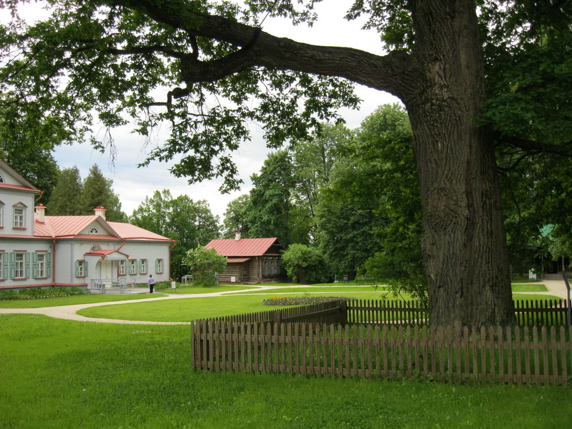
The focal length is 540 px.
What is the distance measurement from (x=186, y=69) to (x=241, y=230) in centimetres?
6158

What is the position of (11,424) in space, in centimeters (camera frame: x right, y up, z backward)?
(-356, -272, -708)

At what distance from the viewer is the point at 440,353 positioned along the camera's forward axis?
8484mm

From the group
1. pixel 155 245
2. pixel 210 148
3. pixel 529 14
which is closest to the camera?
pixel 529 14

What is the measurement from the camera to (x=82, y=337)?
15419mm

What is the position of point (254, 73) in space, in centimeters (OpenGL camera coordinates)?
(-89, 404, -1557)

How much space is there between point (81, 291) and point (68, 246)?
3707mm

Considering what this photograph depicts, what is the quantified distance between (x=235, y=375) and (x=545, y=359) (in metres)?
4.97

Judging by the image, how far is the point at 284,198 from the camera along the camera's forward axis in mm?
63968

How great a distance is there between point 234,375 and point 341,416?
312cm

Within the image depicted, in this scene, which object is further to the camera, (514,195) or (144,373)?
(514,195)

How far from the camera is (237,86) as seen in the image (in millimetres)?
16124

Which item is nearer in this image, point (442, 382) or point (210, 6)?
point (442, 382)

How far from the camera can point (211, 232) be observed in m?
77.9

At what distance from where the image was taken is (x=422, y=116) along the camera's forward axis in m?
10.5

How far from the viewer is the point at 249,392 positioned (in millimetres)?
8259

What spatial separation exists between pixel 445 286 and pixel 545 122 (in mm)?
3345

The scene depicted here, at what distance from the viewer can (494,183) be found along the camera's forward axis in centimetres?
1046

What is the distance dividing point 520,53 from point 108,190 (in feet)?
247

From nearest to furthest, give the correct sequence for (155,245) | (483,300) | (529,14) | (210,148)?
(483,300) → (529,14) → (210,148) → (155,245)

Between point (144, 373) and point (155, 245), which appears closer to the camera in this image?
point (144, 373)

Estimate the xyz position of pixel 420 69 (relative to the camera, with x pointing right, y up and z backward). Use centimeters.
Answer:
(259, 279, -1048)

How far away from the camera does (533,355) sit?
31.1ft
